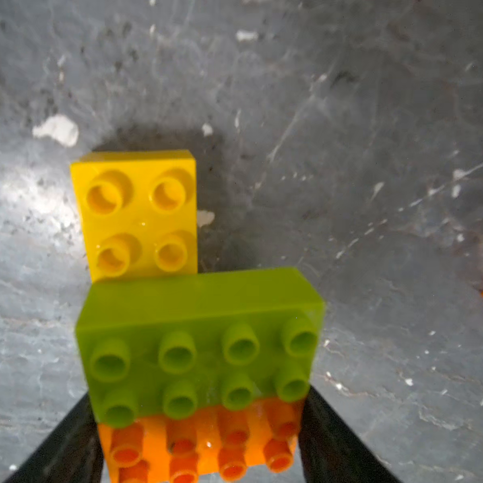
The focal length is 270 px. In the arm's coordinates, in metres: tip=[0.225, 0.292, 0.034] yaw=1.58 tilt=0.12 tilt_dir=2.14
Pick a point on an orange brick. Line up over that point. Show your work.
Orange brick: at (202, 447)
Where the gripper would land: (209, 396)
Error right in the picture ≈ -0.003 m
Error up in the picture ≈ -0.009 m
Picture right, in the arm's axes = (cos(yaw), sin(yaw)) = (cos(1.58), sin(1.58)) = (-0.009, 1.000)
Picture up, in the arm's axes = (-sin(yaw), cos(yaw)) = (-1.000, -0.009)
Move = error right · picture right + error up · picture up = -0.003 · (-0.009, 1.000) + (-0.009) · (-1.000, -0.009) = (0.009, -0.003) m
New position = tip + move = (0.225, 0.292) + (0.009, -0.003) = (0.234, 0.289) m
Distance to move = √(0.009² + (-0.003)²) = 0.009 m
Lined up before the move (within 0.02 m)? 0.009 < 0.02, so yes
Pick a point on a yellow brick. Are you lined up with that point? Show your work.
Yellow brick: at (139, 213)
Where the gripper would land: (209, 396)
Error right in the picture ≈ -0.019 m
Error up in the picture ≈ 0.061 m
Picture right, in the arm's axes = (cos(yaw), sin(yaw)) = (cos(1.58), sin(1.58)) = (-0.009, 1.000)
Picture up, in the arm's axes = (-sin(yaw), cos(yaw)) = (-1.000, -0.009)
Move = error right · picture right + error up · picture up = -0.019 · (-0.009, 1.000) + 0.061 · (-1.000, -0.009) = (-0.061, -0.020) m
New position = tip + move = (0.225, 0.292) + (-0.061, -0.020) = (0.164, 0.272) m
Distance to move = √((-0.061)² + (-0.020)²) = 0.064 m
Lined up (within 0.02 m)? 0.064 ≥ 0.02, so no
